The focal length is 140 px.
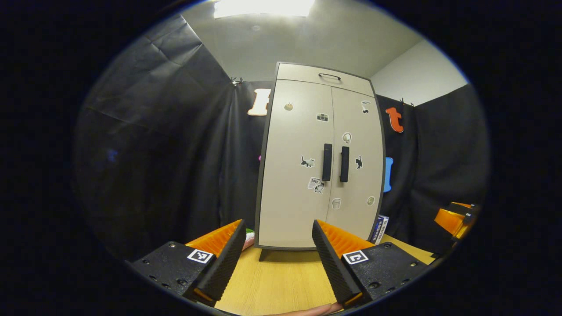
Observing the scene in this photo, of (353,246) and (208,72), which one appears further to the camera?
(208,72)

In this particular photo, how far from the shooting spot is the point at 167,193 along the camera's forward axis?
1.615 feet

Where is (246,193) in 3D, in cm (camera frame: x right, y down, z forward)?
(-26.5, 29.7, 103.0)

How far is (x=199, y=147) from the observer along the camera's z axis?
0.739 metres

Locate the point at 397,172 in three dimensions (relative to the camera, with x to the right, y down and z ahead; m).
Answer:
(0.863, 0.111, 0.761)

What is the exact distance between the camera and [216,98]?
31.61 inches

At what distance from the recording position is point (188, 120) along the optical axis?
0.590m

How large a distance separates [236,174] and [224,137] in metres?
0.335

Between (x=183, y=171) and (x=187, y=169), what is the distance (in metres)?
0.036

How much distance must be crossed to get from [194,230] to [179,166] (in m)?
0.489

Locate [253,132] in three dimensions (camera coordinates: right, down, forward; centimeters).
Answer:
(-20.3, -23.3, 104.9)

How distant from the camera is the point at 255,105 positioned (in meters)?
1.072

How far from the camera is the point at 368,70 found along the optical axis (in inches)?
55.45

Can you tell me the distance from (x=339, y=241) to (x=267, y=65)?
68.30 inches

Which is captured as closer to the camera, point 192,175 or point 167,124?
point 167,124

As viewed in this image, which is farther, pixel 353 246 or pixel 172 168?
pixel 172 168

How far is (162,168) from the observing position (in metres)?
0.457

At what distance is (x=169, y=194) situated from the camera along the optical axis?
50.5 cm

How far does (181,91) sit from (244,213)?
3.413 ft

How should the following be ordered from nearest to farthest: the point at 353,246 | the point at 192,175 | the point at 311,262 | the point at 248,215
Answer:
the point at 353,246
the point at 311,262
the point at 192,175
the point at 248,215

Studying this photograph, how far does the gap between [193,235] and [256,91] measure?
1.345m

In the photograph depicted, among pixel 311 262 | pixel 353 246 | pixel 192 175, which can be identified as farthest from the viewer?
pixel 192 175

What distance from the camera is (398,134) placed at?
30.56 inches
